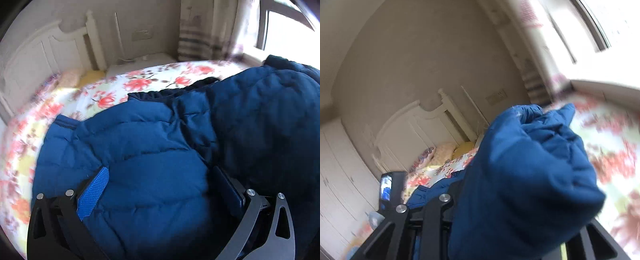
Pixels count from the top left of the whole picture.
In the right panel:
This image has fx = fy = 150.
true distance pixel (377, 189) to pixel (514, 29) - 2736 mm.
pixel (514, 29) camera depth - 786 mm.
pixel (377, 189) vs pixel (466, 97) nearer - Pixel (466, 97).
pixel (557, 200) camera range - 46 mm.
